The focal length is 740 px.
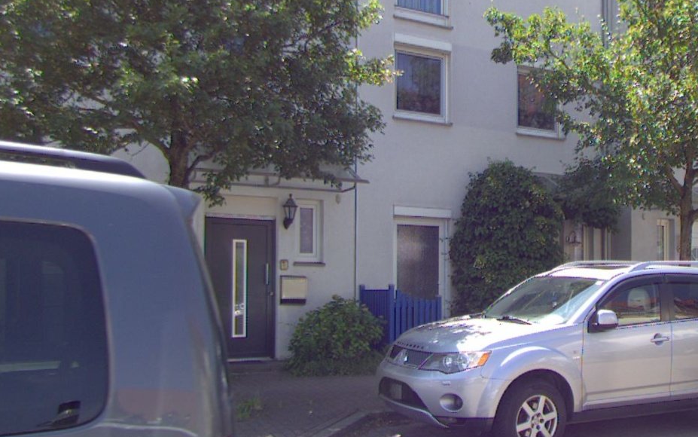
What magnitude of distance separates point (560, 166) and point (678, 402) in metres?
4.94

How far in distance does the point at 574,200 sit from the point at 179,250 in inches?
466

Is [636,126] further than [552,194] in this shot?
No

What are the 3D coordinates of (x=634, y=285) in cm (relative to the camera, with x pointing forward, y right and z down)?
(715, 289, 64)

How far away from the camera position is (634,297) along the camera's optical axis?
7170 millimetres

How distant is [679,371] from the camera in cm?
680

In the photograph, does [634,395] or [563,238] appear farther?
[563,238]

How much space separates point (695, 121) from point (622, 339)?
3532 mm

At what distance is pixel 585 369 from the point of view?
6.27m

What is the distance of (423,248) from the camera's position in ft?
41.6

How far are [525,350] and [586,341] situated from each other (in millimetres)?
730

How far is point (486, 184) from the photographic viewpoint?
11.9 m

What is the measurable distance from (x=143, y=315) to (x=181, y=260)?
246 mm

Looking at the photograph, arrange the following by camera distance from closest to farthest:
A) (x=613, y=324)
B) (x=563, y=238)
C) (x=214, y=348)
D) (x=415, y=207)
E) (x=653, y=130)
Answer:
(x=214, y=348), (x=613, y=324), (x=653, y=130), (x=415, y=207), (x=563, y=238)

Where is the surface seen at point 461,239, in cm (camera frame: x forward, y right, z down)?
(1214, 187, 33)

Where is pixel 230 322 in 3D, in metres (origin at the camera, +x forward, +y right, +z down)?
(3.58, -0.54, 0.47)

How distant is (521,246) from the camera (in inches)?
452

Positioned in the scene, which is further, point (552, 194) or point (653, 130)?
point (552, 194)

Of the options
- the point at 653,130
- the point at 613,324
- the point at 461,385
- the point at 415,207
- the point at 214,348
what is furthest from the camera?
the point at 415,207

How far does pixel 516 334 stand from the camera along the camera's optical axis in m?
6.19

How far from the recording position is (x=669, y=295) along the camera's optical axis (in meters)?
7.54

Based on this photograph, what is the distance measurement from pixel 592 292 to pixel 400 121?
6514 millimetres

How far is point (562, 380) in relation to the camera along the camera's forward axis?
6.27m
